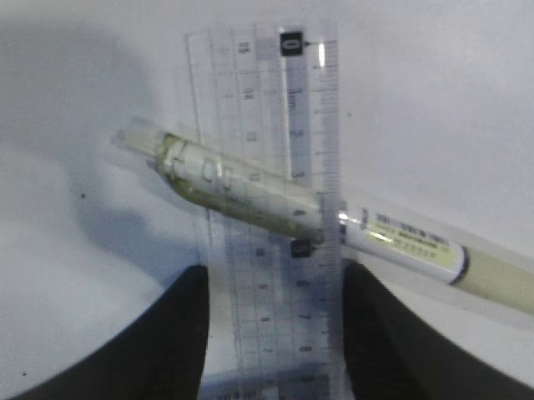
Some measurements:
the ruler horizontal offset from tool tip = left 0.003 m
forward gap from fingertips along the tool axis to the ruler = 0.005 m
